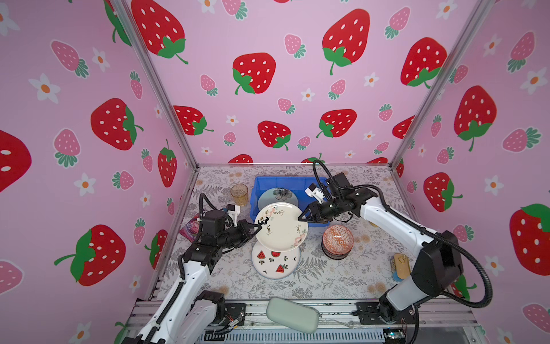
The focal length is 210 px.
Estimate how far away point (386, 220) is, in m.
0.53
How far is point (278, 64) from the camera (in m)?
0.86
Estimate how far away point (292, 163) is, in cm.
127.1
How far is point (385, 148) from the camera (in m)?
1.20
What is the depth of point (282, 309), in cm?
74.1
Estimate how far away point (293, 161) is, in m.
1.27
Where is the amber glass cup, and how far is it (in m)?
(240, 195), 0.977 m
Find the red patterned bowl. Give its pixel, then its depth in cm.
(337, 240), 86.1 cm
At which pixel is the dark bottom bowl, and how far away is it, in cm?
(336, 256), 80.9 cm
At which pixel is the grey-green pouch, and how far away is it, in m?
(296, 315), 0.730 m
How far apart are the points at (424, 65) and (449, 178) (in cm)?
47.0
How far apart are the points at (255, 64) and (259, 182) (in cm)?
52.5
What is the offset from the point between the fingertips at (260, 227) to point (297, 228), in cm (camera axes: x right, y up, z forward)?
13.8, -0.7, 0.1
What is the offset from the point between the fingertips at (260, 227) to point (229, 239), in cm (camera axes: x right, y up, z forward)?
-8.4, -1.5, -11.8
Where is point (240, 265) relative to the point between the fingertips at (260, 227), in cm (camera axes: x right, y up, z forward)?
-9.6, -17.7, 9.4
